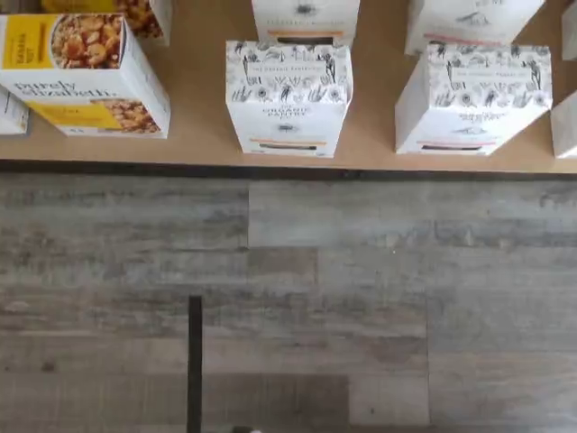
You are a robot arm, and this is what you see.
> What's the depth to the point at 38,370?
A: 137cm
B: 74cm
B
> the point at 195,419 further than 110cm from cam
A: No
B: Yes
A
> At what distance from the camera does the point at 7,228 appear?
A: 41cm
B: 22cm
C: 76cm
C
> Please tell me the depth of the point at 556,81 as seen from the camera.
A: 35cm
B: 72cm
C: 149cm
D: 17cm
B
> How far does the point at 328,393 lie from the point of view of this shot?
A: 290cm
B: 146cm
C: 73cm
D: 37cm
C
